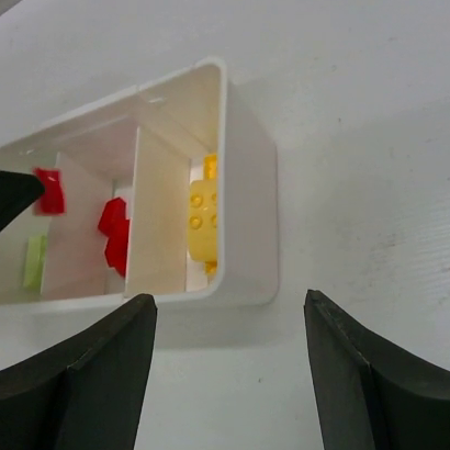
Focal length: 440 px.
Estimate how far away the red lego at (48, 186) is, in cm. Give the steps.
Actual span ≈ 3.1 cm
Endpoints: (48, 169), (49, 214)
Apparent span = √((49 − 48)² + (214 − 169)²) = 45 px
Distance = focal length × actual span / apparent span = 440 × 3.1 / 45 = 30.3 cm
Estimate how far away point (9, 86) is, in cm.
56.2
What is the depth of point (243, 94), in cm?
35.6
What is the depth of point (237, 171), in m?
0.247
